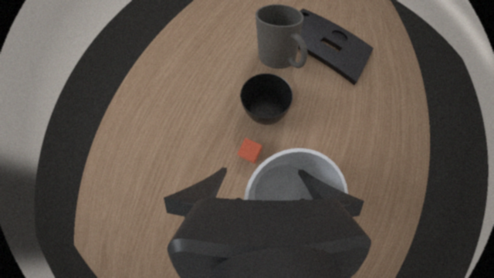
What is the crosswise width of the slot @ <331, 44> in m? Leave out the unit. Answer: 0.022
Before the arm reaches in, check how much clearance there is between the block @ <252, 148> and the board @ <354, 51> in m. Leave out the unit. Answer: 0.210
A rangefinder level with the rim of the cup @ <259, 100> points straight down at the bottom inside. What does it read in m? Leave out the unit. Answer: 0.048
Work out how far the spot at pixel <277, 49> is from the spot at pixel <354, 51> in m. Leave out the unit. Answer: 0.194
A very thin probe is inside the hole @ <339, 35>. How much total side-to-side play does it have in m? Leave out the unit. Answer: 0.040
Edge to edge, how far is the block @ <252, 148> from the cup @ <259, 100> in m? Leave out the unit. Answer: 0.027
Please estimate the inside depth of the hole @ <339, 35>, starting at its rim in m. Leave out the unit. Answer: 0.006
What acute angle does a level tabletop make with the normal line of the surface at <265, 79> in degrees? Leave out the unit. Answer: 5
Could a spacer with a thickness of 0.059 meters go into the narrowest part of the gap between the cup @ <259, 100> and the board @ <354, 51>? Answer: yes
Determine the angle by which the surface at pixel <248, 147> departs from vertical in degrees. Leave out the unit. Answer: 90
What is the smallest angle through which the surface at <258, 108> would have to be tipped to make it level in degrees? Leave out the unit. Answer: 0
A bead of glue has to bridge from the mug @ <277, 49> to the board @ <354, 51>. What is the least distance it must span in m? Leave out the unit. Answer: 0.008
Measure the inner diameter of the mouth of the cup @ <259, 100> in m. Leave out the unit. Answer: 0.069
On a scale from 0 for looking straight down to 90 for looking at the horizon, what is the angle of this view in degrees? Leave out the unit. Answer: 17
